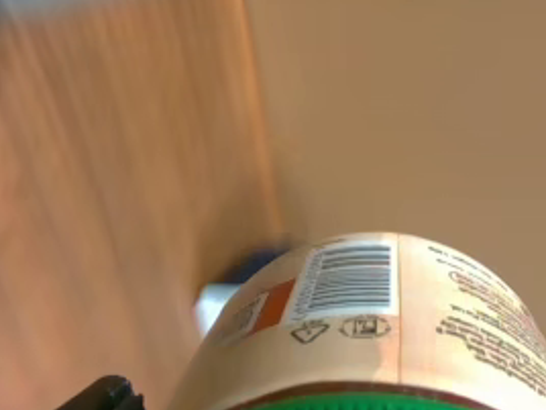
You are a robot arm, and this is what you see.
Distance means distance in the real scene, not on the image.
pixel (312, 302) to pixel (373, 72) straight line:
56.1 centimeters
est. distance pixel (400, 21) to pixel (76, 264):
34.4 centimeters
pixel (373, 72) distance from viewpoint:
62.4 centimeters
